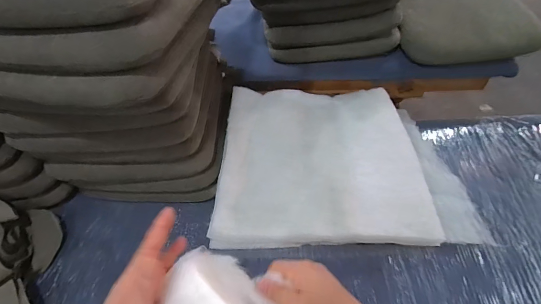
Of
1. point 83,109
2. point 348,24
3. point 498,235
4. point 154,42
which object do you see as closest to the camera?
point 154,42

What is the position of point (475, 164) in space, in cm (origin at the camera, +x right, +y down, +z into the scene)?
(62.0, 3.7, 94.9)

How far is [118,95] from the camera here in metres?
0.512

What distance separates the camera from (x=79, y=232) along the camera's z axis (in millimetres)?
874

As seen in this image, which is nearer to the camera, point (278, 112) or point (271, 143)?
point (271, 143)

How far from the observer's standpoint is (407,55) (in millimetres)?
1041

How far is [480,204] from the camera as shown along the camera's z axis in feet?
2.780

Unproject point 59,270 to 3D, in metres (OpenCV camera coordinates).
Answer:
(-0.549, 0.308, 0.816)

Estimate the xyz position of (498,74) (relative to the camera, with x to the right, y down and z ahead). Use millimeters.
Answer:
(749, -255, 1029)

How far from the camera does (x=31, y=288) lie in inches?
30.94

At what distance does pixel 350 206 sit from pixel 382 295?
217 millimetres

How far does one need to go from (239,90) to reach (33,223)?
709mm

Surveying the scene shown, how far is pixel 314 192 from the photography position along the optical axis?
811mm

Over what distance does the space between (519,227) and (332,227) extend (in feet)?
1.638

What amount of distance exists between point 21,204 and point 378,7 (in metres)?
1.213

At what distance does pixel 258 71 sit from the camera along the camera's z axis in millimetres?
1051

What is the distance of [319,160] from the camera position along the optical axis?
2.854 feet

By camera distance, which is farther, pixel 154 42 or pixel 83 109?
pixel 83 109

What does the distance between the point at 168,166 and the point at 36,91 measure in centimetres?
31.5

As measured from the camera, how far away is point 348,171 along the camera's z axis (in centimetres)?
85.1

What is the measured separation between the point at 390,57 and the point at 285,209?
0.644m

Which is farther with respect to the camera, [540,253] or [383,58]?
[383,58]

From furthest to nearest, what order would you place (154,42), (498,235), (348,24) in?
(348,24), (498,235), (154,42)
